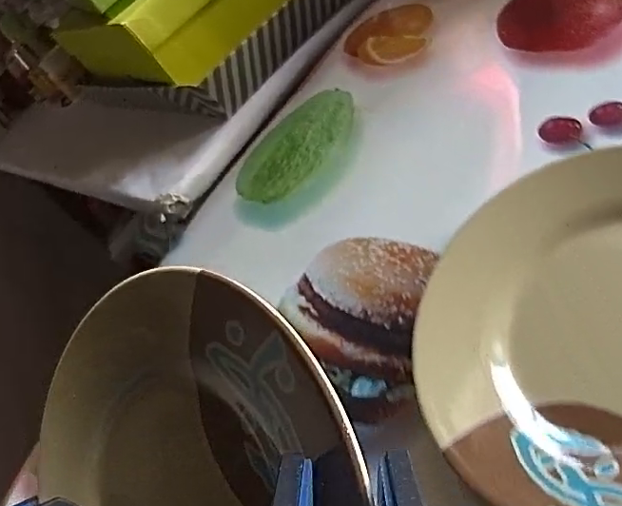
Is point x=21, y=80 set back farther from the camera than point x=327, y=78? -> yes
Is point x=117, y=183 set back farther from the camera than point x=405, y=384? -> yes
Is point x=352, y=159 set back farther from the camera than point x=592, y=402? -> yes
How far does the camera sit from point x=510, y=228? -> 21 centimetres
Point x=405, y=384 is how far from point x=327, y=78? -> 23 centimetres
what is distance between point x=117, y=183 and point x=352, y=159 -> 24 centimetres
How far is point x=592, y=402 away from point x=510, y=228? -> 7 centimetres
